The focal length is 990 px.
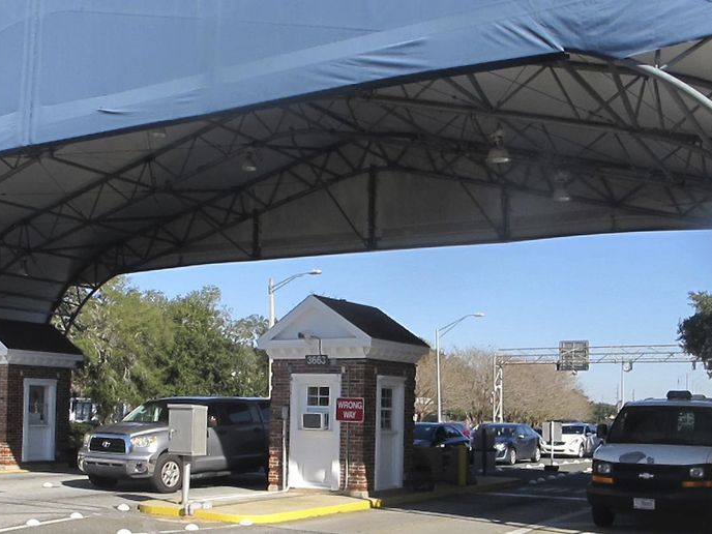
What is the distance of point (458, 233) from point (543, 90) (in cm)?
911

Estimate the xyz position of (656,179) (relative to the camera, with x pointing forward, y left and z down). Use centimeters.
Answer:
(2054, -620, -180)

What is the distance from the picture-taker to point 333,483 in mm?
19120

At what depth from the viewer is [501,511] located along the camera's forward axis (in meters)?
17.8

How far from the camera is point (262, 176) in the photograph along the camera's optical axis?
89.8 ft

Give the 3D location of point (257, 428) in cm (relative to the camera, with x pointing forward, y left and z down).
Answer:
(2248, 225, 369)

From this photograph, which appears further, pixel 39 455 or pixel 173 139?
pixel 39 455

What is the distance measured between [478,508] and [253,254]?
13462 millimetres

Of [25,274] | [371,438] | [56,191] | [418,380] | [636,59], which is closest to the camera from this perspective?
[636,59]

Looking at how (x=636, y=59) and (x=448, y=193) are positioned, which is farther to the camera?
(x=448, y=193)

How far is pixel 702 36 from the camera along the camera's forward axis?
472 inches

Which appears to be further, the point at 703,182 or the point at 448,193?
the point at 448,193

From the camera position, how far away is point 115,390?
48.2 metres

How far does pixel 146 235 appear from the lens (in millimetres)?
30667

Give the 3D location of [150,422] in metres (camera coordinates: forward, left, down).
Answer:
(20.50, 4.28, 3.24)

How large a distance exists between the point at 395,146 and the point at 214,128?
17.1 ft

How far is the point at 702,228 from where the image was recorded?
2268 centimetres

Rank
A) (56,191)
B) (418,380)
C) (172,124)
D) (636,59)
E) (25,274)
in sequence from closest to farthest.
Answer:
(636,59) → (172,124) → (56,191) → (25,274) → (418,380)

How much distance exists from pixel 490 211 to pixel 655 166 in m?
5.60

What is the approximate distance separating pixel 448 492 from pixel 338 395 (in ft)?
11.7

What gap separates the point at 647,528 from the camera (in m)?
15.6

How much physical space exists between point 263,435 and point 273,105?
9882 millimetres

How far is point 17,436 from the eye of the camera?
25.7 meters
